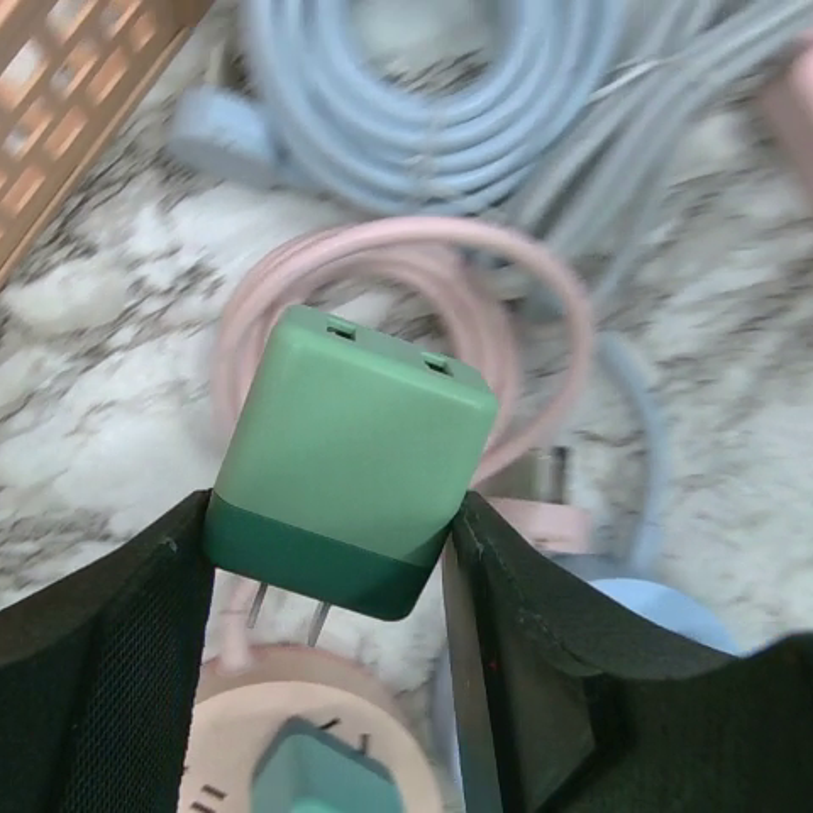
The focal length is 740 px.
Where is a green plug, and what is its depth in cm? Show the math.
Pixel: (353, 444)
Edges: (237, 426), (458, 508)
Span in the image = sqrt((458 - 237)**2 + (508 - 426)**2) = 236 px
Actual span ~ 3.8 cm
Depth = focal length * actual span / span in the image = 740 * 3.8 / 236 = 11.9 cm
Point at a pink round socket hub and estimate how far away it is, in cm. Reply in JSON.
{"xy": [224, 746], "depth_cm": 22.4}
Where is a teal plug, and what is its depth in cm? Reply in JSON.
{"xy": [310, 771], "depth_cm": 19.8}
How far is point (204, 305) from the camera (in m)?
0.245
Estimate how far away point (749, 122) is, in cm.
27.1
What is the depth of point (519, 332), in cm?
26.2
